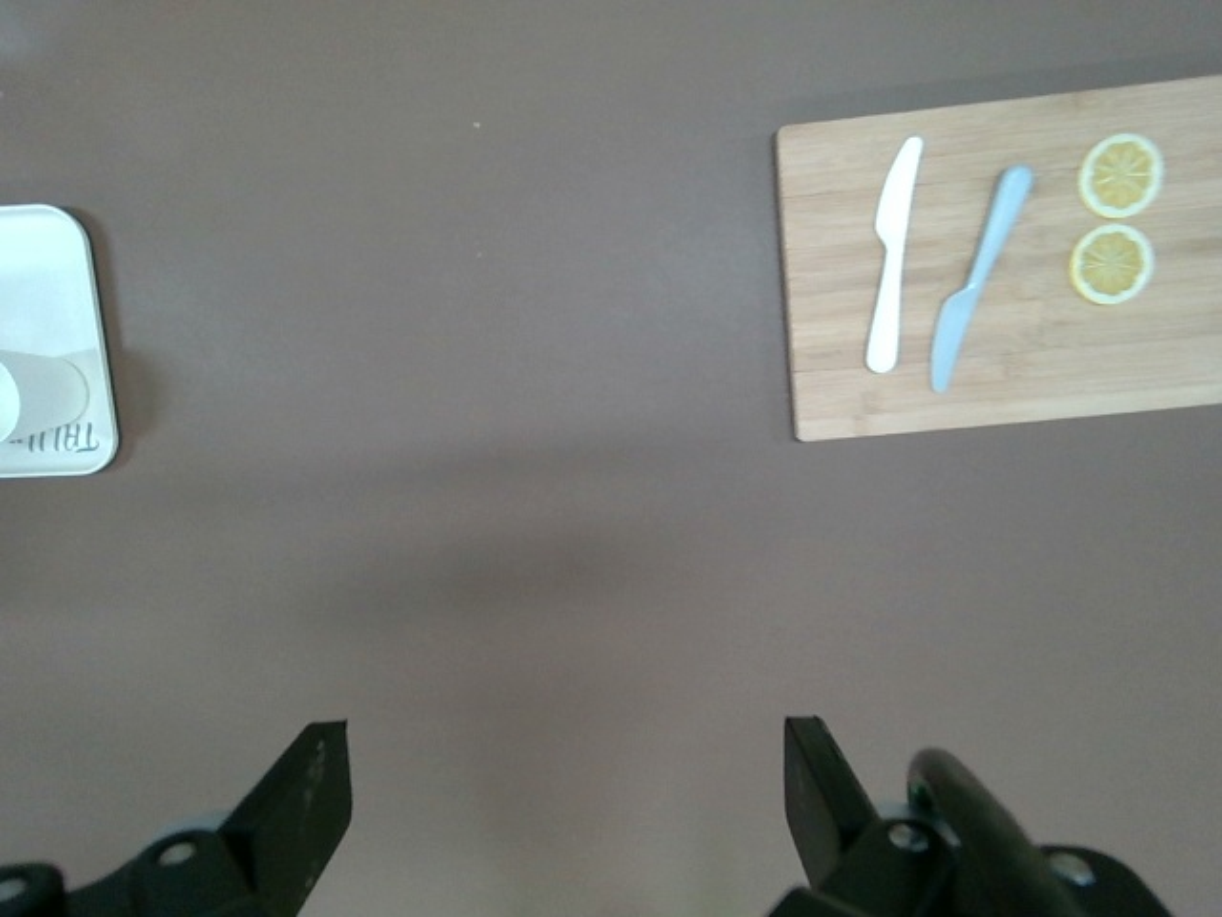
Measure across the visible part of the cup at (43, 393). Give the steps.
Physical size ≈ 6.0 cm
Endpoints: (43, 356), (43, 430)
Size in the image = 430 - 356 = 74 px
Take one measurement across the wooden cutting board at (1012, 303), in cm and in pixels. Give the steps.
Physical size ≈ 24.2 cm
Endpoints: (995, 101), (1023, 421)
Size in the image = sqrt((1023 - 995)^2 + (421 - 101)^2) = 321 px
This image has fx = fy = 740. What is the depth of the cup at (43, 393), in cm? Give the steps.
Distance = focal length * physical size / size in the image = 740 * 6.0 / 74 = 60.0 cm
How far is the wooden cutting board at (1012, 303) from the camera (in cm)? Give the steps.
Distance = focal length * physical size / size in the image = 740 * 24.2 / 321 = 55.8 cm
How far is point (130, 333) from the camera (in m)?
0.61
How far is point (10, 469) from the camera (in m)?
0.62
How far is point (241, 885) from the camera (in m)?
0.10
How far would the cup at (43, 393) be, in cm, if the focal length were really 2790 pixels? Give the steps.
Distance = focal length * physical size / size in the image = 2790 * 6.0 / 74 = 226.2 cm
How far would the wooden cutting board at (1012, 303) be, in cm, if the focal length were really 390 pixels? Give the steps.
Distance = focal length * physical size / size in the image = 390 * 24.2 / 321 = 29.4 cm
